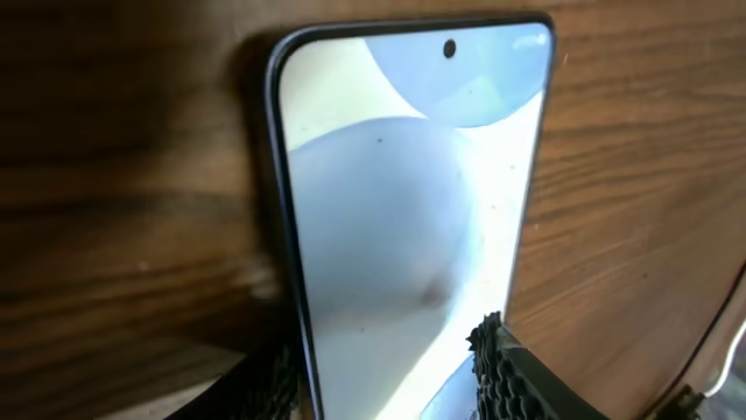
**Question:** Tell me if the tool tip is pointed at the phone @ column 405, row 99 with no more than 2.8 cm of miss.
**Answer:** No.

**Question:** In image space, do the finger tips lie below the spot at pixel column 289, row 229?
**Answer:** Yes.

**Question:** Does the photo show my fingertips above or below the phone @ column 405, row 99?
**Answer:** Below.

